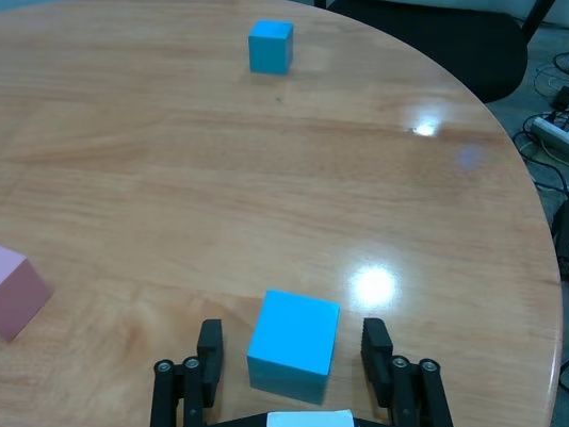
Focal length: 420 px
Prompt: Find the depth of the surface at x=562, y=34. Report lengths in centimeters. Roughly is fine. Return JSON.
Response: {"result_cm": 216}

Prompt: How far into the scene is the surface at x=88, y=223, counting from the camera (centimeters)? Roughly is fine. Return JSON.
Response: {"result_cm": 23}

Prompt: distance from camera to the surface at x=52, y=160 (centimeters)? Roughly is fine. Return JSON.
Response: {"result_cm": 27}

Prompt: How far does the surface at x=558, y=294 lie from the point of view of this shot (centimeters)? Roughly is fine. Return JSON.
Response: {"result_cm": 20}

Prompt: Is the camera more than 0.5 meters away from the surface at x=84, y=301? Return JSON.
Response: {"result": false}

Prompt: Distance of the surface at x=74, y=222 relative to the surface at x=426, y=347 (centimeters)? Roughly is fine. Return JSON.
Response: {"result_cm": 20}

